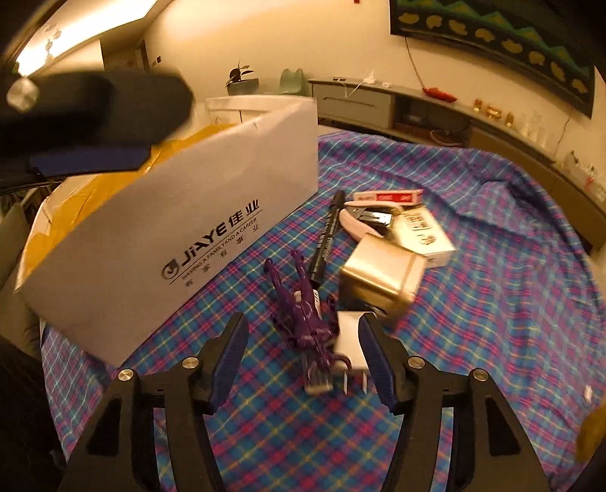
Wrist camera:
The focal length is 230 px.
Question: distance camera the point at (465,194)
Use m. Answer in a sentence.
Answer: The camera sees the point at (465,194) at a depth of 0.275 m.

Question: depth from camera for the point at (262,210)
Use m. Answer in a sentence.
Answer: In this image, the depth of the point at (262,210) is roughly 0.219 m.

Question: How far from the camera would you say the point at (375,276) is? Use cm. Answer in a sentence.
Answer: The point at (375,276) sits 14.5 cm from the camera.

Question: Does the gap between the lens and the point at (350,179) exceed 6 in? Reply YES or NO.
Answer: YES.

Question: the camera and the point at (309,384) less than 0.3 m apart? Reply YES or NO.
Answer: YES.

